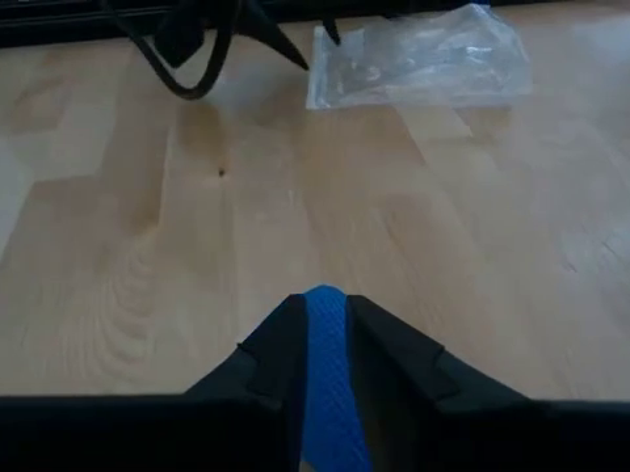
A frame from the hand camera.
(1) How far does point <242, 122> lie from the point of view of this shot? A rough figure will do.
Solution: 32 cm
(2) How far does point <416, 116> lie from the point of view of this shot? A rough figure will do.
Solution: 32 cm
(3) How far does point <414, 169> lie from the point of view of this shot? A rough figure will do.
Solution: 28 cm
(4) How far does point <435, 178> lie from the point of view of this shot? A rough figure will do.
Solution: 27 cm
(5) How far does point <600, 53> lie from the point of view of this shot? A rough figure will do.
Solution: 40 cm
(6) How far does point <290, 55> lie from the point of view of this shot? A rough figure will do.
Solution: 35 cm
